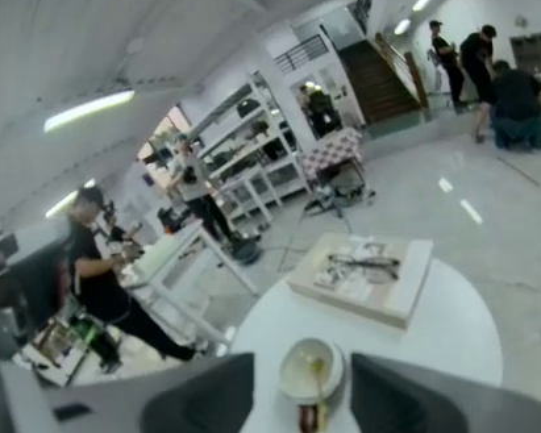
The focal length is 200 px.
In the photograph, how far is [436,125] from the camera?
2.29 meters

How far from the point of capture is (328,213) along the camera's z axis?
2.14 m

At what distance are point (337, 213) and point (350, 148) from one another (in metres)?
0.79

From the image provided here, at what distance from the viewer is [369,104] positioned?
4560 millimetres

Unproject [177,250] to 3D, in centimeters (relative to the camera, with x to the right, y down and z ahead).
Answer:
(-59.0, 19.7, 119.4)

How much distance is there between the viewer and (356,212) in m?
1.86

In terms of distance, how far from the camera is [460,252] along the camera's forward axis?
85.9 centimetres

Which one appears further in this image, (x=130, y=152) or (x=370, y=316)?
(x=130, y=152)

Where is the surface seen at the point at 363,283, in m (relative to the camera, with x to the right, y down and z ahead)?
(0.157, 0.109, 0.294)

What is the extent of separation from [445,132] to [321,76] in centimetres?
593.1

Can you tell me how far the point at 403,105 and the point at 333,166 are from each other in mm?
3747

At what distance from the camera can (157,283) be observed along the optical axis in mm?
1024

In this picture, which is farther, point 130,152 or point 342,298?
point 130,152

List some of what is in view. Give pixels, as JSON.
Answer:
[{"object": "cup", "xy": [309, 371]}]

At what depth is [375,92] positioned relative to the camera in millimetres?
4430

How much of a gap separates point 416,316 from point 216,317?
1832 millimetres

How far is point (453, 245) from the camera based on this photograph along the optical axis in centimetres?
92.3

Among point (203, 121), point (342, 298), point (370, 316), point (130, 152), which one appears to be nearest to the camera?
point (370, 316)
